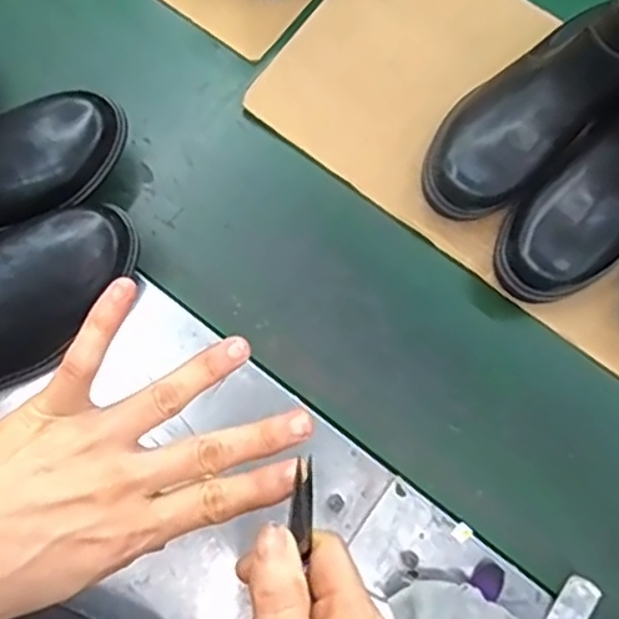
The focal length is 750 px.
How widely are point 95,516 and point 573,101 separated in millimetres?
492

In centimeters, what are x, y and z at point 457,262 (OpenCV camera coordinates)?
(12.7, -4.1, 66.3)

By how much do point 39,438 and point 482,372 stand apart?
1.424 ft

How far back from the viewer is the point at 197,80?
672mm

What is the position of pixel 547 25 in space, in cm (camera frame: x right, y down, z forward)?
(20.3, -24.3, 64.7)

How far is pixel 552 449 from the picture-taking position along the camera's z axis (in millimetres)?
633

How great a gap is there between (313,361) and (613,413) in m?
0.243

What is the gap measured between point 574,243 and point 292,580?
41.9 centimetres

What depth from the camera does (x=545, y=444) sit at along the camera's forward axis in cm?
63.4

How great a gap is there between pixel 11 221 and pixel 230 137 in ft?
0.708

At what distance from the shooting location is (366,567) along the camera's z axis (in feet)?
1.865

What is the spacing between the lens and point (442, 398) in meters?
0.642

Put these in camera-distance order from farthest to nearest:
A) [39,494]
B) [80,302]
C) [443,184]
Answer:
[443,184] > [80,302] > [39,494]

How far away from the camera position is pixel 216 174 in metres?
0.654

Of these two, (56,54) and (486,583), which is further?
(56,54)

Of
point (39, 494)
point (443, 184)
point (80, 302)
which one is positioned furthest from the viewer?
point (443, 184)

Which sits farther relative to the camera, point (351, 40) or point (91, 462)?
point (351, 40)

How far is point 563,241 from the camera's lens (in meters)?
0.620

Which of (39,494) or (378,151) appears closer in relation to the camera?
(39,494)

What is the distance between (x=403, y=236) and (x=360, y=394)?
143 mm

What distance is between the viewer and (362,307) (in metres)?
0.650

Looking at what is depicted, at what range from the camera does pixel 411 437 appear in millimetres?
628

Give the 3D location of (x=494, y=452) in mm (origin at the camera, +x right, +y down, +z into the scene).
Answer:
(147, 113, 631)
